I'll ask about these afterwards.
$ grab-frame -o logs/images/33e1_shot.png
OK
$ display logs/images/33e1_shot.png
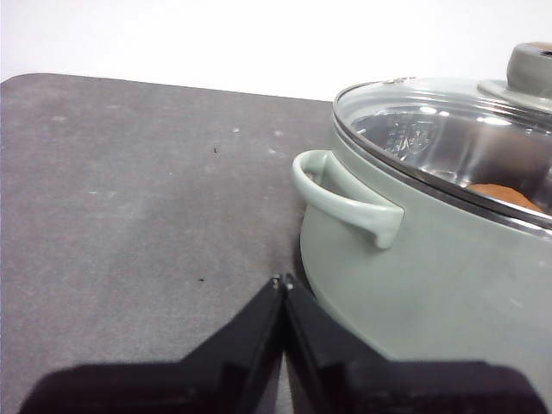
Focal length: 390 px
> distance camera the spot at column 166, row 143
About 0.524m.
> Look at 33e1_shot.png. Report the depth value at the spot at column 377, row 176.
About 0.206m.
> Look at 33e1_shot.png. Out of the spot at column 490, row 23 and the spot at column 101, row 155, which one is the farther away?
The spot at column 490, row 23.
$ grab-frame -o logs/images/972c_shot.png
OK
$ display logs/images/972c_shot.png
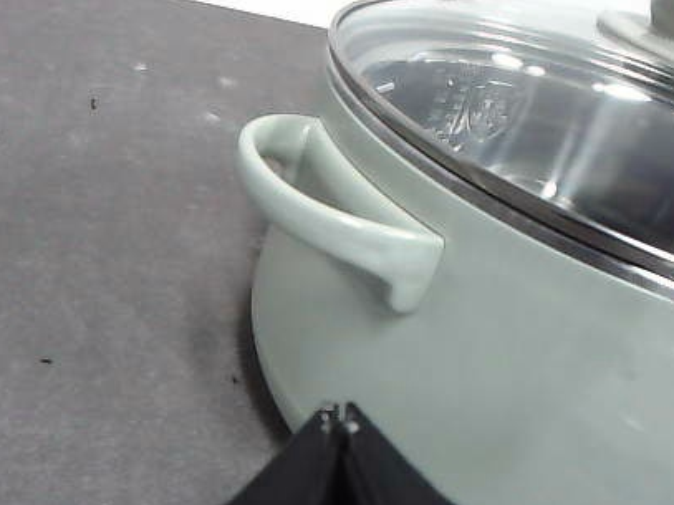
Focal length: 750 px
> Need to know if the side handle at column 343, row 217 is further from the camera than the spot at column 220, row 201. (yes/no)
No.
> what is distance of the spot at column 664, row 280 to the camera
About 0.178m.
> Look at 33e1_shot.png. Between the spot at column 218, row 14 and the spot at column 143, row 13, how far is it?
About 0.128m.
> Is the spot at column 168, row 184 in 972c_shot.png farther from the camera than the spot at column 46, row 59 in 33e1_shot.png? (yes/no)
No.
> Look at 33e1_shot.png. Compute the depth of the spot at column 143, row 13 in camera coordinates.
About 0.681m.
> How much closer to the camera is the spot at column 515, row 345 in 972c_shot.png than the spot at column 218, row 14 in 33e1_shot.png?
0.495m.
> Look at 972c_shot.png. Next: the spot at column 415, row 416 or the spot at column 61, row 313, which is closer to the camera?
The spot at column 415, row 416.
